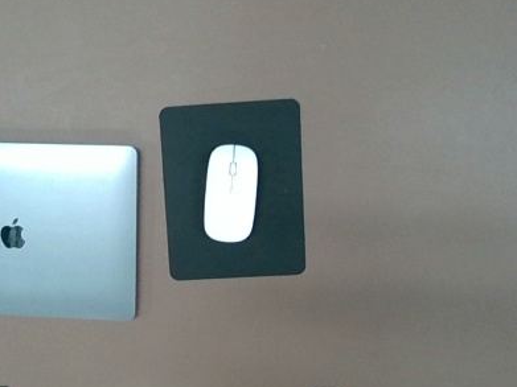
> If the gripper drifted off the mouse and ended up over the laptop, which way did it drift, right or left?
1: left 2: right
1: left
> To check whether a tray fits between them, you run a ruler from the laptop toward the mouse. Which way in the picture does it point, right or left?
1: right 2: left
1: right
